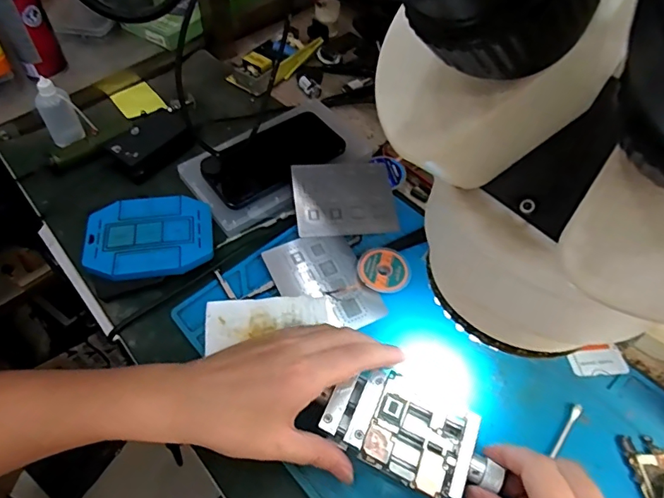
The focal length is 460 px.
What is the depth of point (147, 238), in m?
0.429
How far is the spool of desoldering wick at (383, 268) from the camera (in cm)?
41.3
